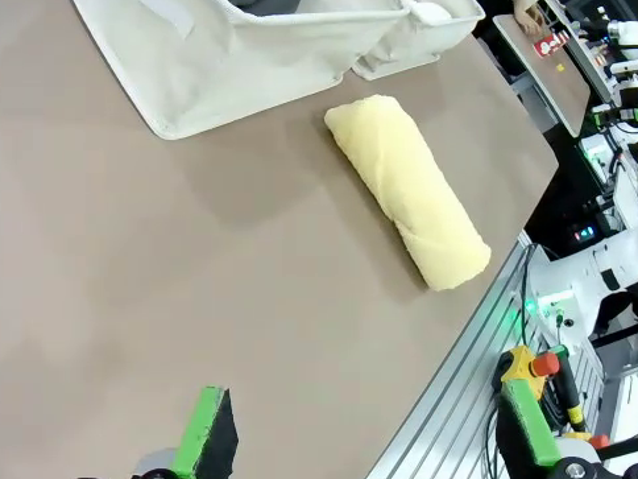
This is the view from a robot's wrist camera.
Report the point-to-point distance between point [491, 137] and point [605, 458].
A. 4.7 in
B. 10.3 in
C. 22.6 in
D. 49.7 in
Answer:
C
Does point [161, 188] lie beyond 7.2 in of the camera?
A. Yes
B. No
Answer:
A
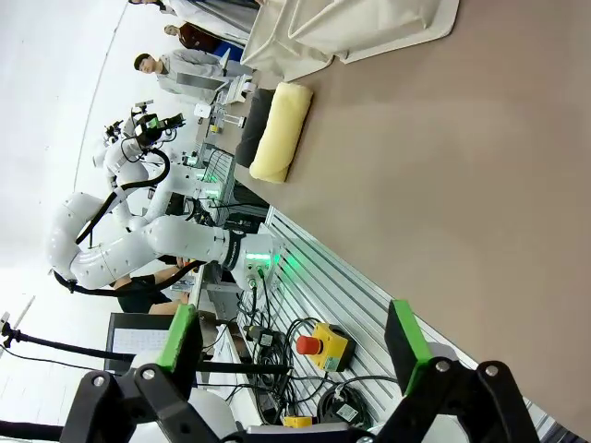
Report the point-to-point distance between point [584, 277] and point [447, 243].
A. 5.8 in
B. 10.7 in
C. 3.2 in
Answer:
A
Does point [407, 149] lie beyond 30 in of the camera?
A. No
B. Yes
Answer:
A
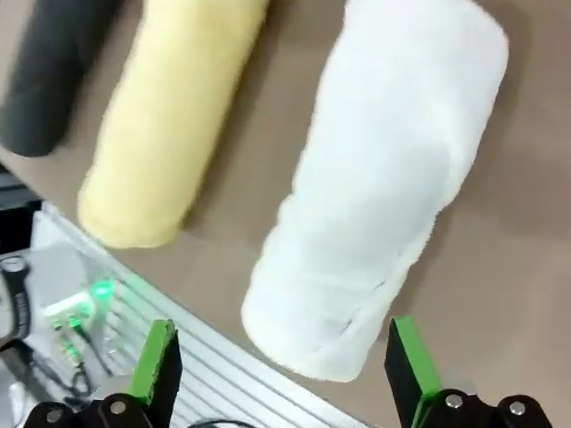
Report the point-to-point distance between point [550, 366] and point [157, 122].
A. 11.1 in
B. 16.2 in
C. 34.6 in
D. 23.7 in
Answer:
A
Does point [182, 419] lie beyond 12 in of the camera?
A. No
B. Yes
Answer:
B
